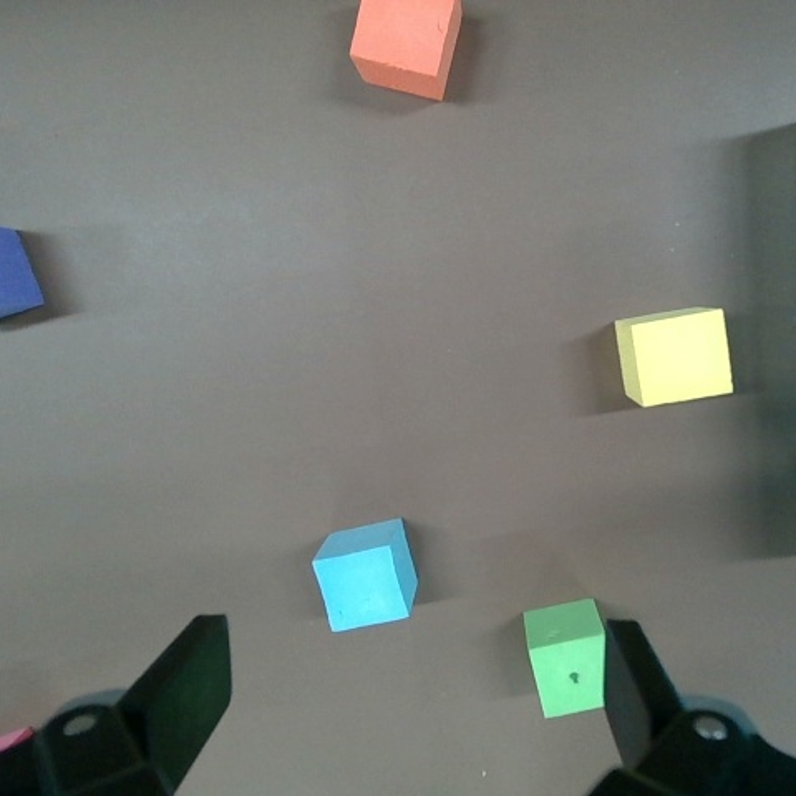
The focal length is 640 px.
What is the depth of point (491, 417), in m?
0.516
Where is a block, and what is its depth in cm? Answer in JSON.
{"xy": [364, 564], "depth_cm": 47.4}
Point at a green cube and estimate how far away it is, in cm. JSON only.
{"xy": [566, 634], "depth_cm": 49.8}
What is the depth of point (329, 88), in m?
0.477
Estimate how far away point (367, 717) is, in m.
0.566
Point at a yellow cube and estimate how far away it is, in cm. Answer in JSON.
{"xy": [672, 352], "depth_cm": 44.3}
